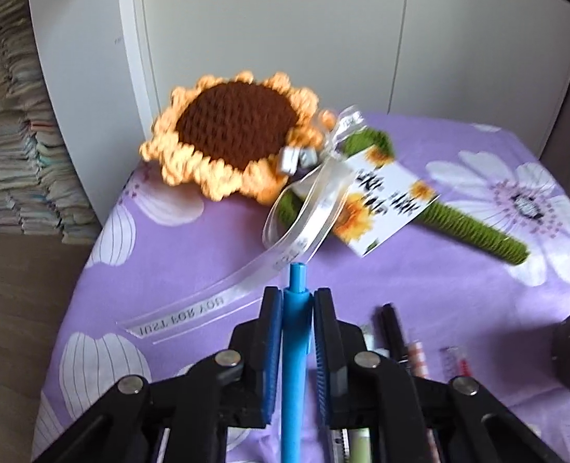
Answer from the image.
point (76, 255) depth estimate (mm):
924
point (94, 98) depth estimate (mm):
541
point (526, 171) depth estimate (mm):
357
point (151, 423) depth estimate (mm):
65
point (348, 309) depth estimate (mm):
228
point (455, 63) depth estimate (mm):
558
